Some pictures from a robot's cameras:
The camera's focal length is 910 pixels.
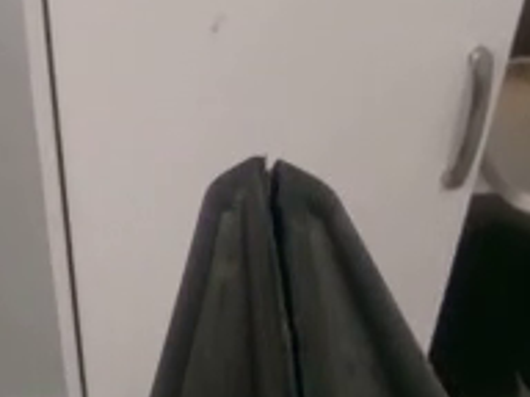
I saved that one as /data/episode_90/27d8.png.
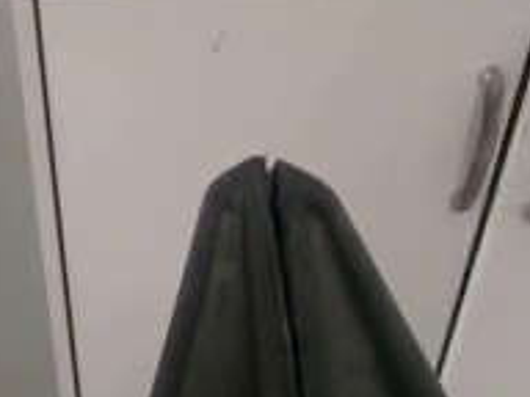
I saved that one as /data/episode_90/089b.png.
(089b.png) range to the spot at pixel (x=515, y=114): 0.512 metres
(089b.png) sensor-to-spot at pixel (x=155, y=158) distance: 0.484 metres
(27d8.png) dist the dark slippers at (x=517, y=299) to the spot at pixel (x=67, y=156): 0.492 metres
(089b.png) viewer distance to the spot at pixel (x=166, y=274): 0.538 metres
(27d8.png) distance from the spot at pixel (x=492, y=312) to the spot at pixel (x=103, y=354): 0.380 metres
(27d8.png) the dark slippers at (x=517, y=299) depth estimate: 0.844 metres
